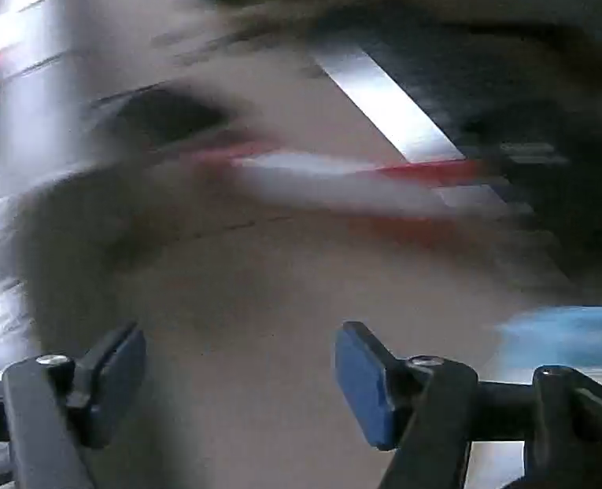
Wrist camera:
**The point at (360, 78) or the spot seen at (276, 292): which one is nearer the camera?**
the spot seen at (276, 292)

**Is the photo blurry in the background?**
Yes, it's very blurry

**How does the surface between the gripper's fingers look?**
It looks plain, brownish and blurry, with no clear pattern.

**What's the additional depth of the point at (408, 229) compared with the point at (293, 392)? Report lengths in inches.**
roughly 3.9 inches

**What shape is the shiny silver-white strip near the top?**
Long, straight and narrow

